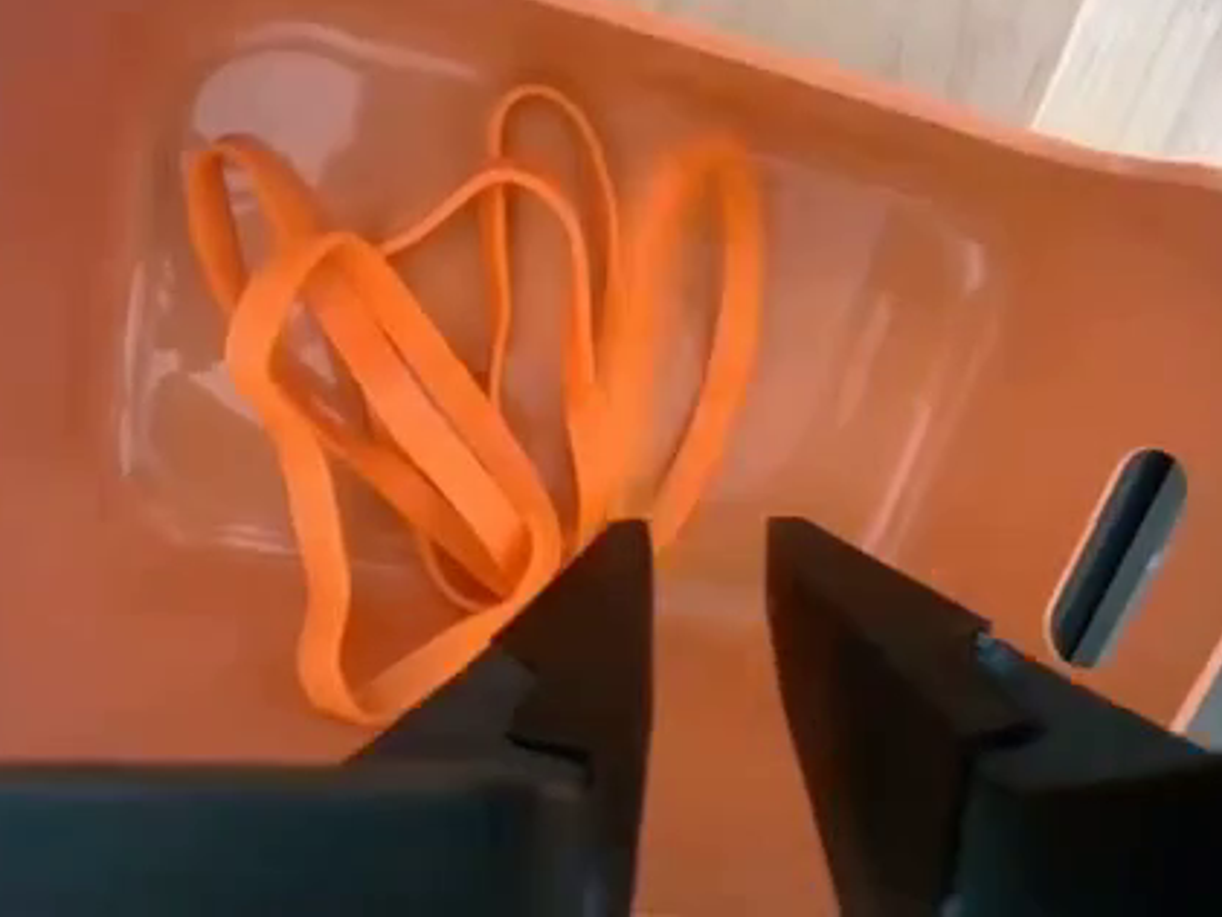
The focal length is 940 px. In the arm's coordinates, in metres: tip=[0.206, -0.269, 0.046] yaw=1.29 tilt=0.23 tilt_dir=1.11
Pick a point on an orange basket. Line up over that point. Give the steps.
Orange basket: at (547, 309)
Going straight down, the gripper lands at: (622, 429)
Error right in the image ~ -0.010 m
Error up in the image ~ 0.018 m
Image right, in the arm's axes = (cos(yaw), sin(yaw)) = (cos(1.29), sin(1.29)) = (0.277, 0.961)
Image up, in the arm's axes = (-sin(yaw), cos(yaw)) = (-0.961, 0.277)
Move = error right * image right + error up * image up = -0.010 * (0.277, 0.961) + 0.018 * (-0.961, 0.277) = (-0.020, -0.005) m
New position = tip + move = (0.206, -0.269) + (-0.020, -0.005) = (0.186, -0.274) m
Length of the move = sqrt((-0.020)**2 + (-0.005)**2) = 0.021 m
Already lined up (within 0.02 m)? 0.021 >= 0.02, so no
